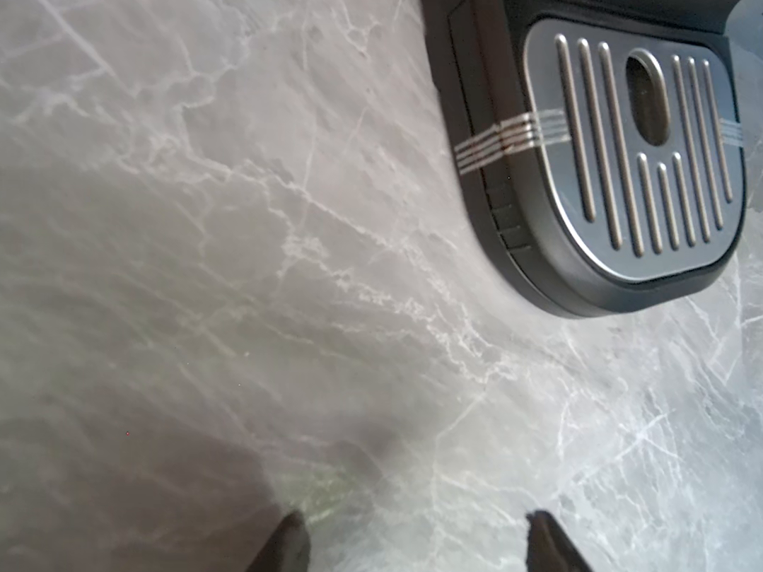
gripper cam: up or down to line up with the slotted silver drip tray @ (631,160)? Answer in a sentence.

In image space, the end effector points at the slotted silver drip tray @ (631,160) after moving up.

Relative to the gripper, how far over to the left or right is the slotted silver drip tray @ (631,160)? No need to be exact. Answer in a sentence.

The sideways correction needed to align the end effector with the slotted silver drip tray @ (631,160) is 6 cm right.

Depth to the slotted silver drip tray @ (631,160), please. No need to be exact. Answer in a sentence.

Relative to the camera, the slotted silver drip tray @ (631,160) sits at a depth of 14 cm.

